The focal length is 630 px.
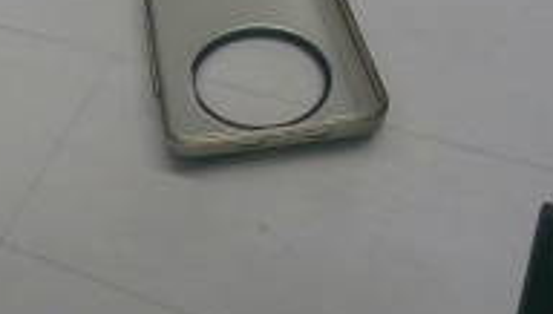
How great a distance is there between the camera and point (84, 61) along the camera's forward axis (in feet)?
0.831

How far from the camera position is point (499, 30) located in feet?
0.895

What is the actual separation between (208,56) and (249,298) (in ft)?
0.344

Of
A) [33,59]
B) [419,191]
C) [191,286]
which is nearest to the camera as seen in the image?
[191,286]

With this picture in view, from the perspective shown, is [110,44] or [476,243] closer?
[476,243]

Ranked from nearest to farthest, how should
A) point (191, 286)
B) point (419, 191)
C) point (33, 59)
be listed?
point (191, 286) < point (419, 191) < point (33, 59)

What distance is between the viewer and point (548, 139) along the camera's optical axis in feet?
0.797

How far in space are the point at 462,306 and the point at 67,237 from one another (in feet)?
0.424

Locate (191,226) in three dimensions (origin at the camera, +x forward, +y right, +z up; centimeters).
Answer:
(21.4, -2.9, -2.4)

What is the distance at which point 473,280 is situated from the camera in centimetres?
21.1

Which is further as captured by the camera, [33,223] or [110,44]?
[110,44]

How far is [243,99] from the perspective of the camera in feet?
0.808

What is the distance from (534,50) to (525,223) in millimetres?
78

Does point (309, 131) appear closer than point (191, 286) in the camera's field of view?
No

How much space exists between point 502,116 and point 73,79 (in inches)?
6.43

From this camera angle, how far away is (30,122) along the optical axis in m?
0.234

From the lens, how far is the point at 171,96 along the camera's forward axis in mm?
245

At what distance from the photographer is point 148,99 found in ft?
0.799

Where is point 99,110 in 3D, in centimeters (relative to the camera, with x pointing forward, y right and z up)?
(23.9, -6.9, 1.8)

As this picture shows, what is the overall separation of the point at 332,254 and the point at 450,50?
0.103 metres

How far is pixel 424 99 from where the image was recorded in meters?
0.251

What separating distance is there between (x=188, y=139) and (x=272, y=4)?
0.274 feet

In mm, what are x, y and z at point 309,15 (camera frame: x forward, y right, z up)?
(273, 12, 59)
